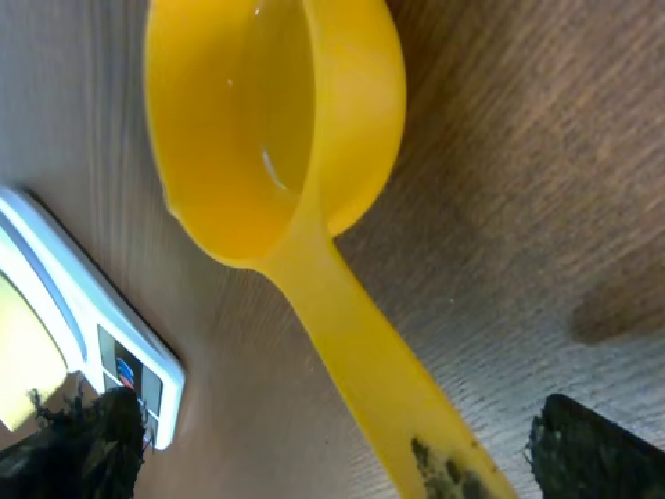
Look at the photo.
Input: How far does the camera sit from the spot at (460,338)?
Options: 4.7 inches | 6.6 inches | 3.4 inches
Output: 4.7 inches
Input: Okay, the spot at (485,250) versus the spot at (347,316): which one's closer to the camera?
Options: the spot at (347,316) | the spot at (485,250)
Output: the spot at (347,316)
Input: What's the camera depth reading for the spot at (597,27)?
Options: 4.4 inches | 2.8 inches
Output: 2.8 inches
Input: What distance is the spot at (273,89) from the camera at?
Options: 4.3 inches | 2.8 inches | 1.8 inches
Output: 4.3 inches
